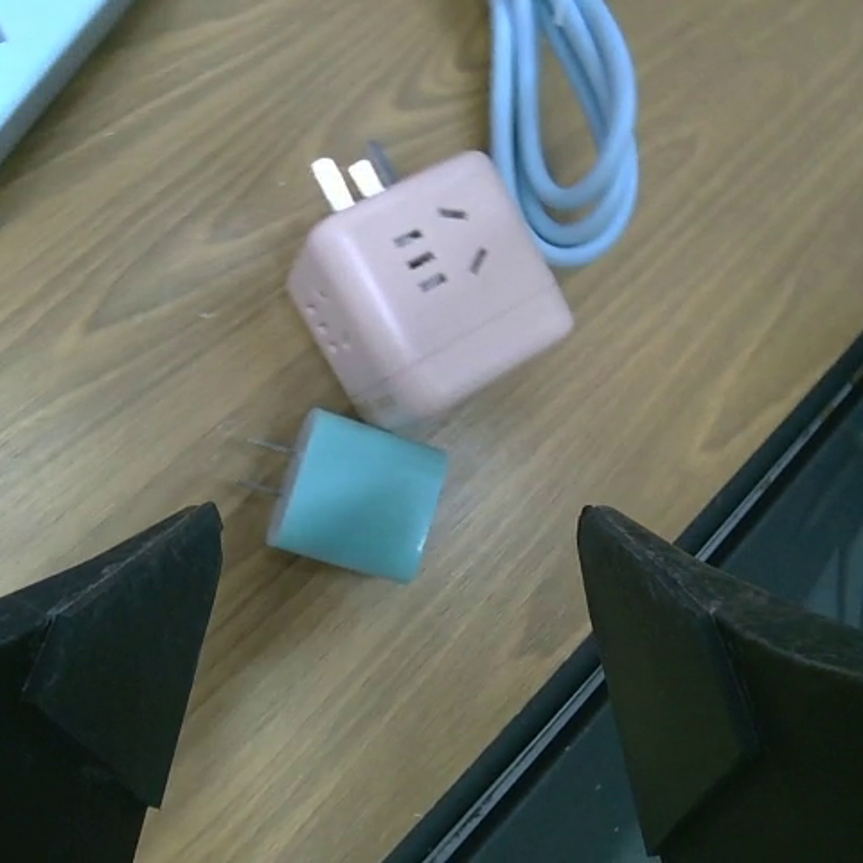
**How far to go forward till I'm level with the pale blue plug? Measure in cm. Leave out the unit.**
3.1

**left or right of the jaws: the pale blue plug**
left

